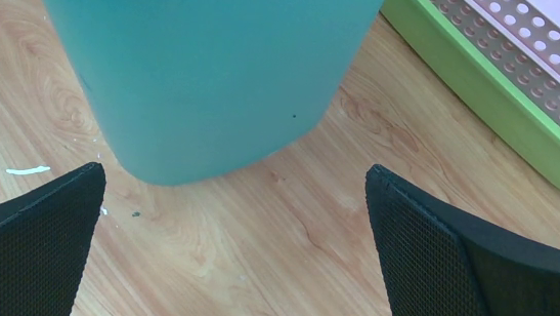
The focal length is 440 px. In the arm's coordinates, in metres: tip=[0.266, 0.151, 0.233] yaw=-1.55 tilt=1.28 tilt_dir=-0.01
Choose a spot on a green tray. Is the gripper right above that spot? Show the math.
Green tray: pixel (549, 149)
Where the gripper would land: (209, 251)
Error right in the image ≈ 0.265 m
Error up in the image ≈ 0.076 m
Image right, in the arm's axes = (cos(yaw), sin(yaw)) = (cos(-1.55), sin(-1.55)) = (0.021, -1.000)
Image up, in the arm's axes = (-sin(yaw), cos(yaw)) = (1.000, 0.021)
Move = error right * image right + error up * image up = 0.265 * (0.021, -1.000) + 0.076 * (1.000, 0.021) = (0.082, -0.263) m
New position = tip + move = (0.266, 0.151) + (0.082, -0.263) = (0.348, -0.112) m
Distance to move = sqrt(0.082^2 + (-0.263)^2) = 0.275 m
Lined up (within 0.02 m)? 0.275 >= 0.02, so no
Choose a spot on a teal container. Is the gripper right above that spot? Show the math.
Teal container: pixel (211, 36)
Where the gripper would land: (209, 251)
Error right in the image ≈ -0.009 m
Error up in the image ≈ 0.055 m
Image right, in the arm's axes = (cos(yaw), sin(yaw)) = (cos(-1.55), sin(-1.55)) = (0.021, -1.000)
Image up, in the arm's axes = (-sin(yaw), cos(yaw)) = (1.000, 0.021)
Move = error right * image right + error up * image up = -0.009 * (0.021, -1.000) + 0.055 * (1.000, 0.021) = (0.055, 0.010) m
New position = tip + move = (0.266, 0.151) + (0.055, 0.010) = (0.321, 0.161) m
Distance to move = sqrt(0.055^2 + 0.010^2) = 0.056 m
Lined up (within 0.02 m)? 0.056 >= 0.02, so no
